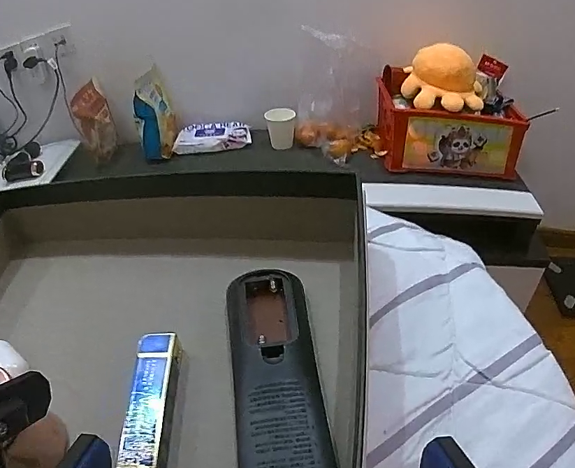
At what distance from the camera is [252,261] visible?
0.935 feet

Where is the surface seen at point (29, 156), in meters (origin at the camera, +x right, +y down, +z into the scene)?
(-0.719, -0.256, 1.063)

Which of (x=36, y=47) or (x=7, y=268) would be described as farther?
(x=36, y=47)

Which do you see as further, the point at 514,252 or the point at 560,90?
the point at 560,90

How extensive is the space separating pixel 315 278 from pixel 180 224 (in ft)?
0.325

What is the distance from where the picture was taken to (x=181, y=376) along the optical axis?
218 millimetres

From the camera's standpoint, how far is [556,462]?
166mm

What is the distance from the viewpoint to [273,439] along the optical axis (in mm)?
176

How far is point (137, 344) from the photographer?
0.773 feet

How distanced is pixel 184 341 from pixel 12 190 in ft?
0.639

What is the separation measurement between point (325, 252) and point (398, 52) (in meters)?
0.890

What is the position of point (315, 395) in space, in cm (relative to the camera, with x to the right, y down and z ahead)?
(1.4, 7.6, 19.4)

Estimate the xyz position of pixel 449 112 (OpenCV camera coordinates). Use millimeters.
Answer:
(344, -272, 859)

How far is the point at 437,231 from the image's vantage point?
2.994 ft

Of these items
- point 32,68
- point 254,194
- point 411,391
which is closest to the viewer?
point 411,391

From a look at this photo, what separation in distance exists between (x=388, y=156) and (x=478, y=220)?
24.9 centimetres

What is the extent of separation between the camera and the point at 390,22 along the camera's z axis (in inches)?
37.20

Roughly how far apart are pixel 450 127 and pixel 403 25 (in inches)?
11.60

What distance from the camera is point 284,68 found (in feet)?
3.407

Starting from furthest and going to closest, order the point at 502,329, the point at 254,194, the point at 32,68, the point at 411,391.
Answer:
the point at 32,68
the point at 254,194
the point at 502,329
the point at 411,391

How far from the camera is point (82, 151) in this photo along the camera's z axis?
1146 mm

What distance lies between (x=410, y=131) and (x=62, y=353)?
0.836m

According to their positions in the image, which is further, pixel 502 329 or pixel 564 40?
pixel 564 40
